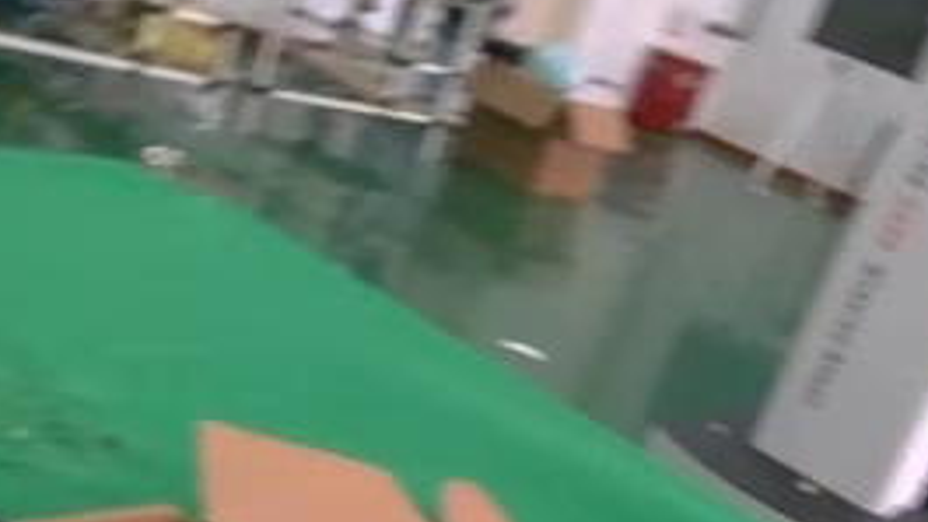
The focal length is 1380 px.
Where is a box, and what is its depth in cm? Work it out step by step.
Position in the image: (551, 141)
Edge pixels: (474, 109), (606, 166)
Apparent size = √((606 − 474)² + (166 − 109)²) = 144 px
Physical size ≈ 60.1 cm
Distance from the camera = focal length × physical size ÷ apparent size = 1380 × 60.1 ÷ 144 = 576.0 cm
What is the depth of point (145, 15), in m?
4.577
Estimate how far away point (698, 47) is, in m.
6.642
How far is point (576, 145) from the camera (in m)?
5.576
